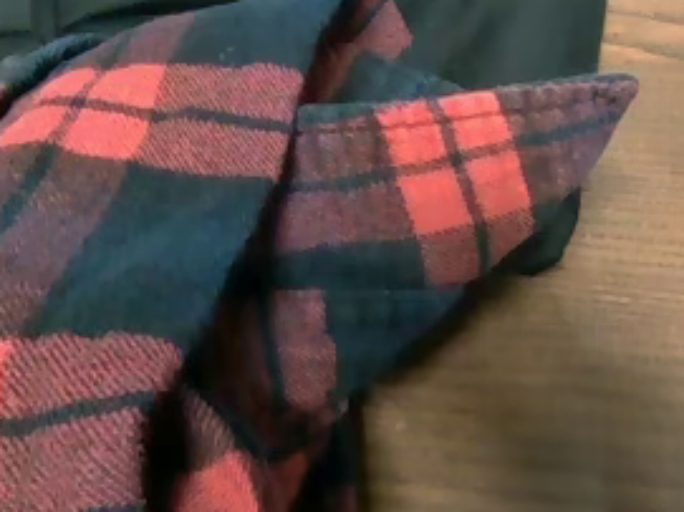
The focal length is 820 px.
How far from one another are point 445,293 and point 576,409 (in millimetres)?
56

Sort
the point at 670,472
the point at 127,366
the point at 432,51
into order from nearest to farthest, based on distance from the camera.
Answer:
1. the point at 127,366
2. the point at 670,472
3. the point at 432,51

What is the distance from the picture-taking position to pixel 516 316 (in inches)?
8.95

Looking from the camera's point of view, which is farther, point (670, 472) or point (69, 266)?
point (670, 472)

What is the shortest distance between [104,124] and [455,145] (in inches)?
2.69

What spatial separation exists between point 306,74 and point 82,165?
0.155 feet

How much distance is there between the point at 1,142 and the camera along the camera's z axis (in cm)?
16.9

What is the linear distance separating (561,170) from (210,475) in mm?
102

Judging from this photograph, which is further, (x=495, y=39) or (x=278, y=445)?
(x=495, y=39)

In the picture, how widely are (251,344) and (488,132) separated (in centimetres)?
6.5

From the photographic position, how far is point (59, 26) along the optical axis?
25.5cm

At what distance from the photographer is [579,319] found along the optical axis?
0.223 m

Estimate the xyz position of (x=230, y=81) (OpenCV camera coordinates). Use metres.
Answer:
(-0.021, -0.035, 0.174)

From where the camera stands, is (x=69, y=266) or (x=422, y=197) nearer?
(x=69, y=266)

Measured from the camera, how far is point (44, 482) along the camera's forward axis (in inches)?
4.46

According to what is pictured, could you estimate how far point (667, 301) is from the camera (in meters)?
0.222

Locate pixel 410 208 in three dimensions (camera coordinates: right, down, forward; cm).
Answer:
(1.5, -1.0, 17.1)

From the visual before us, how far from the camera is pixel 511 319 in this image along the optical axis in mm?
227

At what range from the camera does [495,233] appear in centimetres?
17.7

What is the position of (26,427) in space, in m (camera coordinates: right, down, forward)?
(-0.042, 0.023, 0.119)

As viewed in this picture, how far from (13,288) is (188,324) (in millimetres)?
28

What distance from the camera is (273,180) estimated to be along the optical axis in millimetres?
160

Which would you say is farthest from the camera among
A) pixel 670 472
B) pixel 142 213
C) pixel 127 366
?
pixel 670 472
